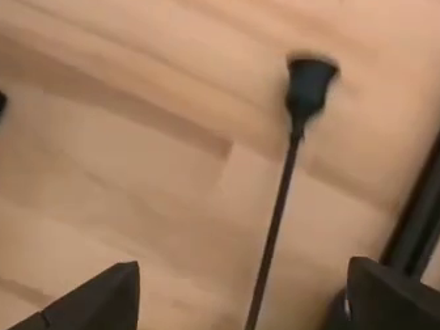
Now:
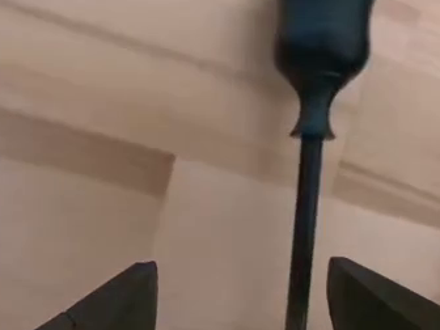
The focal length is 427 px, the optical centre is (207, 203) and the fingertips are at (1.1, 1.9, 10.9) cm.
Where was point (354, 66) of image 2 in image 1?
[313, 108]
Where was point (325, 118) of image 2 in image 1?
[301, 129]
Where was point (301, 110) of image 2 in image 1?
[292, 127]
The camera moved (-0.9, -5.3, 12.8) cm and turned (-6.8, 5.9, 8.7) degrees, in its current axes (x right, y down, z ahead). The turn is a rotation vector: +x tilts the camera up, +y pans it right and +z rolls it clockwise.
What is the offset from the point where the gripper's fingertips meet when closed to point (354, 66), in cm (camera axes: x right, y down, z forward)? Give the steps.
In image 1: (313, 108)
Lens distortion: small
Corrected for the turn = (313, 108) rotated by (6.8, -5.9, -8.7) degrees = (251, 43)
Parallax in x = 251 − 354 = -103 px
Pixels from centre = 251 − 207 = 44 px
Depth = (focal length × move right − pixels from centre × move ahead) ÷ parallax = (427 × (-0.9) − 44 × 12.8) ÷ (-103) = (-384.3 − 563.2) ÷ (-103) = -947.5 ÷ (-103) = 9.2 cm
Right of the camera = (x − centre x) × depth ÷ focal length = (354 − 207) × 9.2 ÷ 427 = 3.2 cm
Down from the camera = (y − centre y) × depth ÷ focal length = (66 − 203) × 9.2 ÷ 427 = -3.0 cm
Offset = (right, down, depth) − fingertips = (3.2, -3.0, 9.2) − (1.1, 1.9, 10.9) = (2.1, -4.9, -1.7) cm
Between the fingers? no
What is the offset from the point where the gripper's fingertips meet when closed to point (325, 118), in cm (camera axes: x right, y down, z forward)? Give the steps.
In image 1: (301, 129)
Lens distortion: small
Corrected for the turn = (301, 129) rotated by (6.8, -5.9, -8.7) degrees = (242, 67)
Parallax in x = 242 − 325 = -83 px
Pixels from centre = 242 − 207 = 35 px
Depth = (focal length × move right − pixels from centre × move ahead) ÷ parallax = (427 × (-0.9) − 35 × 12.8) ÷ (-83) = (-384.3 − 448) ÷ (-83) = -832.3 ÷ (-83) = 10.0 cm
Right of the camera = (x − centre x) × depth ÷ focal length = (325 − 207) × 10.0 ÷ 427 = 2.8 cm
Down from the camera = (y − centre y) × depth ÷ focal length = (118 − 203) × 10.0 ÷ 427 = -2.0 cm
Offset = (right, down, depth) − fingertips = (2.8, -2.0, 10.0) − (1.1, 1.9, 10.9) = (1.7, -3.9, -0.9) cm
Between the fingers? no
